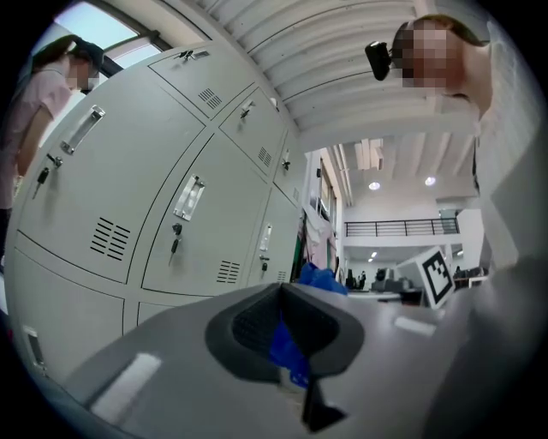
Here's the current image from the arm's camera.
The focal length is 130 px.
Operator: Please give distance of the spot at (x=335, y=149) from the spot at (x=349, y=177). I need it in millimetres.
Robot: Straight line: 1856 mm.
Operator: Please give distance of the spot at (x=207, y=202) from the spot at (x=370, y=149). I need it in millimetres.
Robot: Straight line: 5832 mm.
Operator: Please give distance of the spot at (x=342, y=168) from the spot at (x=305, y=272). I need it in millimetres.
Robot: Straight line: 5844 mm.
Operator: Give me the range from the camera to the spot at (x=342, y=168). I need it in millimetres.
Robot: 4802 mm.
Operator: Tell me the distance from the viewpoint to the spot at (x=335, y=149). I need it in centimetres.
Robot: About 410.1 cm.
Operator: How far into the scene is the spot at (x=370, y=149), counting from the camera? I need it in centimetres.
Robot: 389.6 cm.
